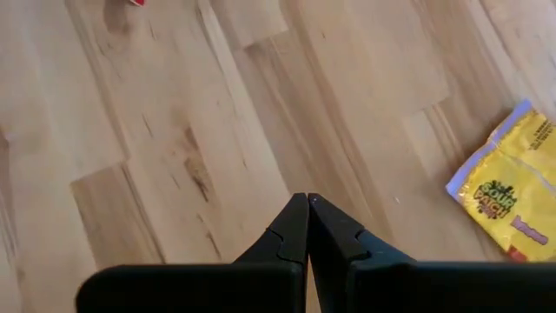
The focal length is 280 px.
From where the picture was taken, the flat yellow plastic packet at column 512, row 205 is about 0.173 m away.
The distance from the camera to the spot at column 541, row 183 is 0.174 m.
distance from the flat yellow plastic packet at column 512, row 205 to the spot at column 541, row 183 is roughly 0.023 m
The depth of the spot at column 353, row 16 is 0.198 m.
